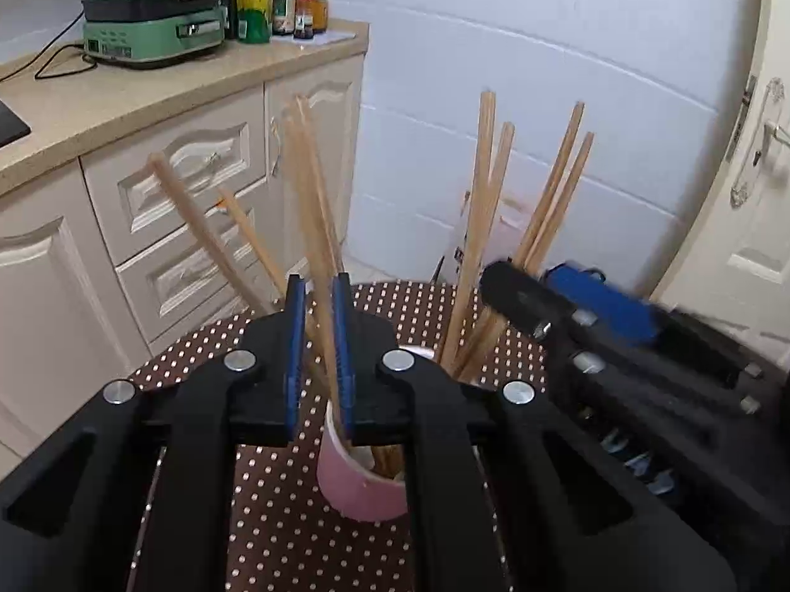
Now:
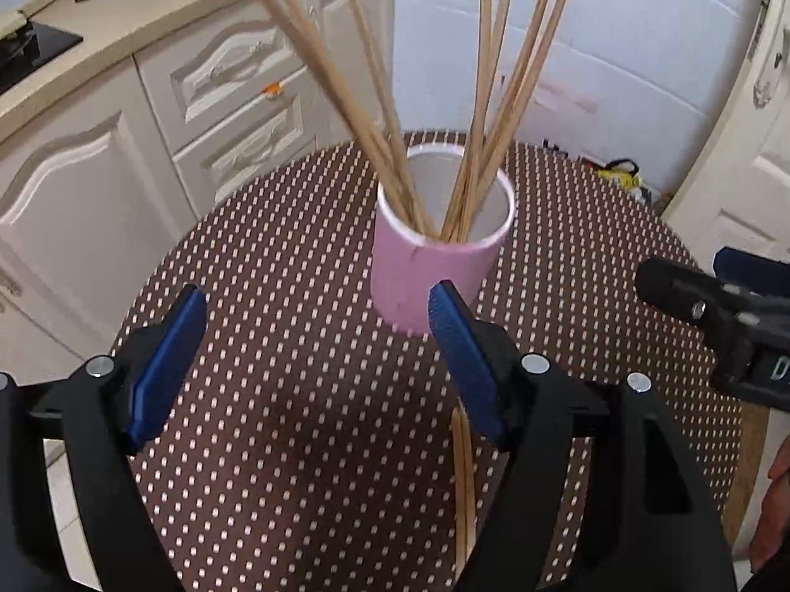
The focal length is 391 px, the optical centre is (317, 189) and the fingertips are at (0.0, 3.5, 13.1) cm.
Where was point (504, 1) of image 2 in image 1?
[502, 158]
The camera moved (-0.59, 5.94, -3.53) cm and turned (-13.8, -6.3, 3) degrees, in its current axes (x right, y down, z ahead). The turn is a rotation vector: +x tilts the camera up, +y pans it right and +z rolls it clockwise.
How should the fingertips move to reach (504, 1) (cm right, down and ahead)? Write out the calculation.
Match in image 1: (502, 158)
Lens distortion: too large to triangulate
Estimated depth ≈ 20.5 cm
Right of the camera ≈ 11.8 cm
Down from the camera ≈ -11.9 cm
From the fingertips = (right, down, depth) − fingertips = (11.8, -11.9, 20.5) − (0.0, 3.5, 13.1) = (11.8, -15.4, 7.4) cm
Between the fingers? no
